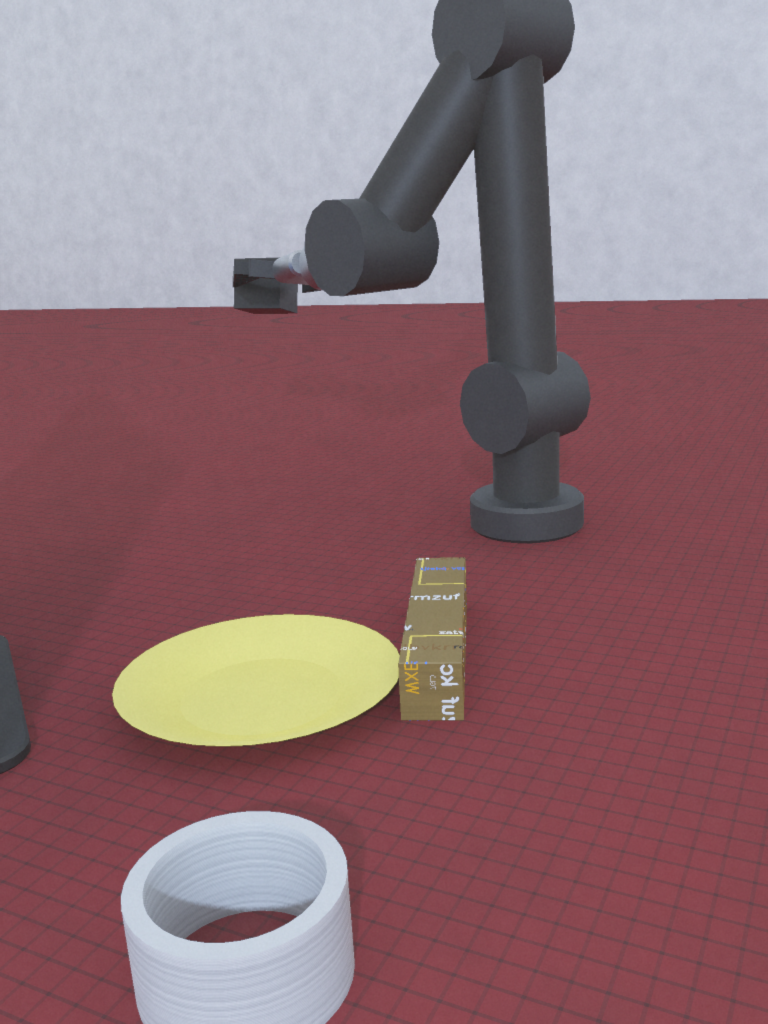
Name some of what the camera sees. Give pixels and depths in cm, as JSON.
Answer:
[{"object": "box", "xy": [434, 642], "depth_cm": 62.5}]

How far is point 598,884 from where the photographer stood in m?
0.45

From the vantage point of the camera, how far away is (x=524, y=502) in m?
0.94

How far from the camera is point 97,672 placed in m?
0.70

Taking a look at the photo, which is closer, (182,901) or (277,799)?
(182,901)

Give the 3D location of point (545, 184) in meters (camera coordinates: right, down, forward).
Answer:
(0.147, -0.298, 0.872)

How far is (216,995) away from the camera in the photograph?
359 mm

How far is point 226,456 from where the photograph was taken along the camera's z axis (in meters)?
1.35

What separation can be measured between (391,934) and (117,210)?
13.497ft

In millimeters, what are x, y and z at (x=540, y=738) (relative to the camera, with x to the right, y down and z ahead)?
(95, 137, 582)

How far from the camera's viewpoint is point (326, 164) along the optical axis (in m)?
3.61

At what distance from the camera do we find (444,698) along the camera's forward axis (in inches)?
23.77

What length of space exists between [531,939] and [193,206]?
3.88 meters

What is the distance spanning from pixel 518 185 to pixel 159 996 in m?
0.71

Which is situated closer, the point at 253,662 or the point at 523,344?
the point at 253,662

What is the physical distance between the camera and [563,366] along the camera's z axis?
0.92 meters

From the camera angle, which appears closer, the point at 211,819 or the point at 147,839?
the point at 211,819

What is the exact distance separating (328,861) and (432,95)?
0.68m
